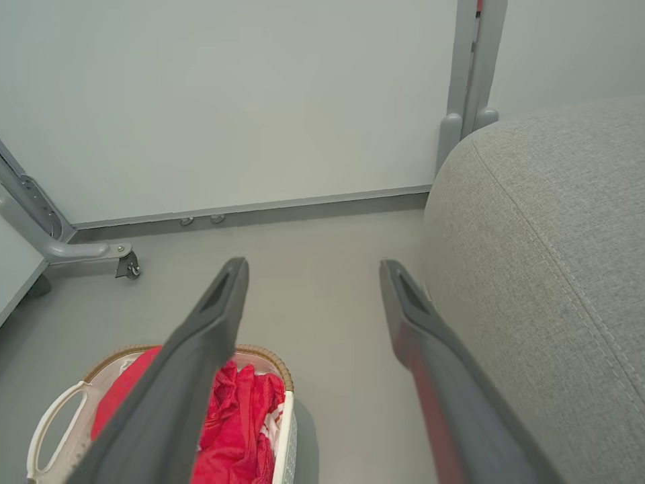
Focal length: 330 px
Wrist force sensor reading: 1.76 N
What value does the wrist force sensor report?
1.76 N
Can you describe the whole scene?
The camera looks past two dark gripper fingers at a plain grey floor. A light-coloured basket holding red fabric sits at the lower left, and a grey upholstered piece of furniture fills the right side. White panels with grey frames stand at the back, with a caster foot visible on the left.
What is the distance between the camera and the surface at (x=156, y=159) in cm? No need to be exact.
Depth: 71 cm.
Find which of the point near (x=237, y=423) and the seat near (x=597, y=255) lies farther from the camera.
The point near (x=237, y=423) is further.
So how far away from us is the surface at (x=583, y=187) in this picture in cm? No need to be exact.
Looks like 28 cm.
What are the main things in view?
White panels, a caster foot, a basket with red fabric, a grey upholstered piece, gripper fingers
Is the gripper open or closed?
Open
